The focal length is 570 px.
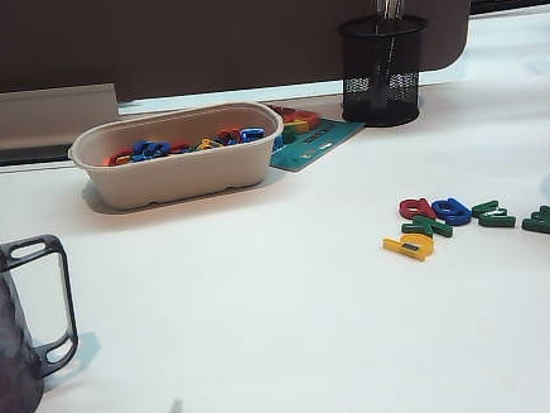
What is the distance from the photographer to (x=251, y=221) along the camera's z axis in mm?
464

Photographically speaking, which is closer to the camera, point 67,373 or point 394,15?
point 67,373

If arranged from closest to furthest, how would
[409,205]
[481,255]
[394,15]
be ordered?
[481,255]
[409,205]
[394,15]

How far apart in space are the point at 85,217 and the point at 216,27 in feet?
0.982

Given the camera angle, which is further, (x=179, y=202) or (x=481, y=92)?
(x=481, y=92)

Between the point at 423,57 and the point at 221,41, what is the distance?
9.58 inches

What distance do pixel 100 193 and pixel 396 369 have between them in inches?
11.63

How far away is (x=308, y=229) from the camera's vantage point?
17.55 inches

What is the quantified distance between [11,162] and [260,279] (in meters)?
0.369

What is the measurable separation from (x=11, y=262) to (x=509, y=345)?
267mm

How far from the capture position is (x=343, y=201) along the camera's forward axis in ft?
1.578

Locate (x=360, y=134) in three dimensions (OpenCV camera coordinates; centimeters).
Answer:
(8.9, -7.5, 60.7)

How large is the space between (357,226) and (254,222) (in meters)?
0.082

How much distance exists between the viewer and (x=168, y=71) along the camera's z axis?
69.1 centimetres

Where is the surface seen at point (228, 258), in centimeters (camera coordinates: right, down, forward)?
(-3.4, 3.8, 41.7)

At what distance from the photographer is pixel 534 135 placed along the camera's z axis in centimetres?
56.9

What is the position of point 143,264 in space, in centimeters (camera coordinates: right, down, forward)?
(-9.7, 4.3, 41.8)

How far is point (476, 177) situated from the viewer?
0.503 metres

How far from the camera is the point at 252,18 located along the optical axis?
66.7cm

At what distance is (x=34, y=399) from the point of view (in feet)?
0.983

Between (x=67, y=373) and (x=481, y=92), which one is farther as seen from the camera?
(x=481, y=92)

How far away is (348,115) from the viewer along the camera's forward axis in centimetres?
64.8

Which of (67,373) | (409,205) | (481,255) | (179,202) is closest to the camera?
(67,373)
